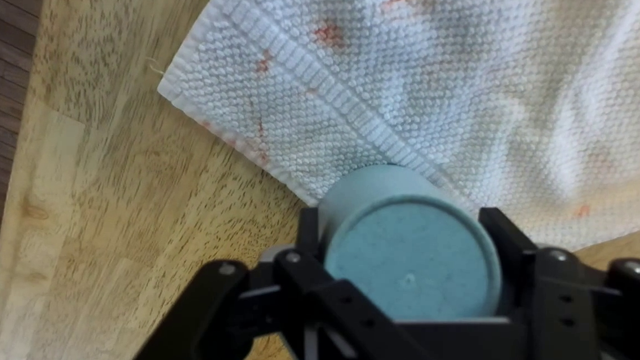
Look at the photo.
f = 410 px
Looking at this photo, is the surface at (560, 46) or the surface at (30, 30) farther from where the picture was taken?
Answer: the surface at (30, 30)
